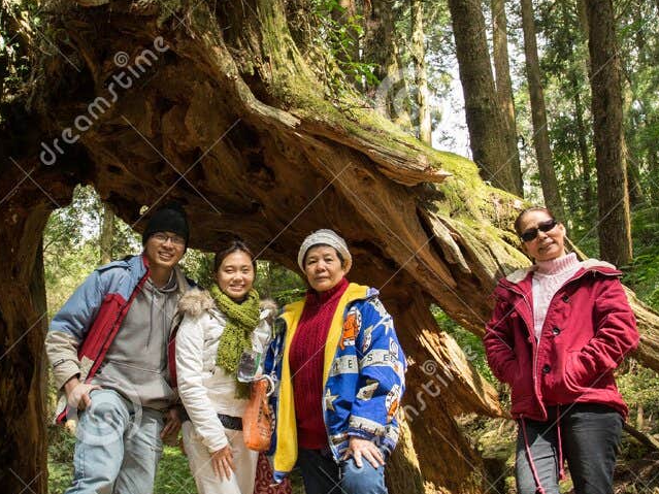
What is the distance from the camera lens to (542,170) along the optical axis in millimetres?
15943

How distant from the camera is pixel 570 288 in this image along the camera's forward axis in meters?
4.17

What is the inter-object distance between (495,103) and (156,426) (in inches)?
248

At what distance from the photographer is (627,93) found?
86.2 ft

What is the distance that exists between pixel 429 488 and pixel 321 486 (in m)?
2.71

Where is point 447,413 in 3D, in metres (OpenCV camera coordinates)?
(0.85, 1.24, 6.42)

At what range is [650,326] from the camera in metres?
5.13

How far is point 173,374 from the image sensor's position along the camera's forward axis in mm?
4623

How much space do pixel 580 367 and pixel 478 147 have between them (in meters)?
5.93

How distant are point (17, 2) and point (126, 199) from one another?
5.58ft

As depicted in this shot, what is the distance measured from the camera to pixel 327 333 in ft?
14.4

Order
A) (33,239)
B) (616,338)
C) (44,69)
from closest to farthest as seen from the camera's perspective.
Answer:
(616,338), (44,69), (33,239)

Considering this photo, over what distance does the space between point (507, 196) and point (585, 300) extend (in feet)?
5.67

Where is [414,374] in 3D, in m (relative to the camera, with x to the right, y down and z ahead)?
(0.59, 0.93, 6.24)

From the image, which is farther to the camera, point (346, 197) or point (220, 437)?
point (346, 197)

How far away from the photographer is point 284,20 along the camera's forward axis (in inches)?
219

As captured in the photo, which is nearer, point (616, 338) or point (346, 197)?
point (616, 338)

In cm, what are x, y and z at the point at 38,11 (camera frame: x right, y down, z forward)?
(-195, -157, 567)

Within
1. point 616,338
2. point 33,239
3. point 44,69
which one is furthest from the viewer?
point 33,239

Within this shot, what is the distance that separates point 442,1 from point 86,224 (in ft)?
40.3

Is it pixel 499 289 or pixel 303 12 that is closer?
pixel 499 289

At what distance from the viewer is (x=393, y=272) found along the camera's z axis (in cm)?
590

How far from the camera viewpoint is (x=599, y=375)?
3992mm
